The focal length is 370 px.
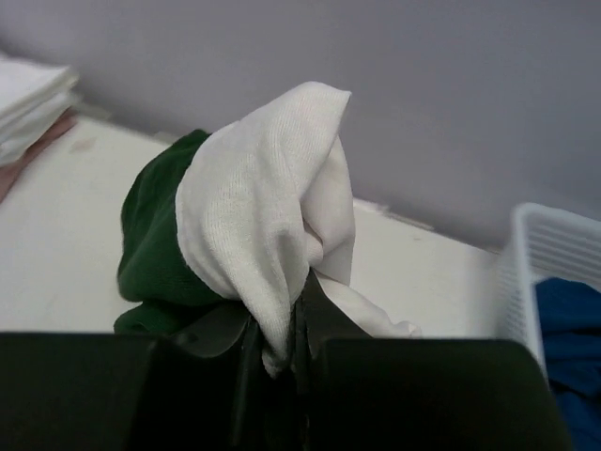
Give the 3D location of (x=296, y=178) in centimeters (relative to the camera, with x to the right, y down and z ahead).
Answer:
(-0.1, -1.5, 10.6)

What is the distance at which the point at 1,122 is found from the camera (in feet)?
1.405

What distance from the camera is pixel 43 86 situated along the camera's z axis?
0.479 metres

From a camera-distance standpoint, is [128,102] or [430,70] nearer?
[430,70]

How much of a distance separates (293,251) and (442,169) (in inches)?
17.75

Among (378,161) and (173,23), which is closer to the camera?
(173,23)

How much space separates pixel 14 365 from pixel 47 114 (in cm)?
58.2

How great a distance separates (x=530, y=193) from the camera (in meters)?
0.492

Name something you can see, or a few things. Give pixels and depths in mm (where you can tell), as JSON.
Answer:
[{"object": "green shirt", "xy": [150, 236]}, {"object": "white shirt", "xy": [254, 225], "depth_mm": 100}]

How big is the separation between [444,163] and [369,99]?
136mm

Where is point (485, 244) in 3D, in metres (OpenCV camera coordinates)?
(0.297, 0.022, 0.586)

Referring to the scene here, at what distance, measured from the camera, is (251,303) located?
93 mm

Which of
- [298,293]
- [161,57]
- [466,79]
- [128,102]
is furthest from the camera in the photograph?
[128,102]

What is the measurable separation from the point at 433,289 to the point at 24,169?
0.587m

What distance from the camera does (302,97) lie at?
12.2 centimetres

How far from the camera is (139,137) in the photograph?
1.868 feet

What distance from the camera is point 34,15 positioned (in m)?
0.465

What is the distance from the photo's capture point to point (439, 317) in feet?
1.609
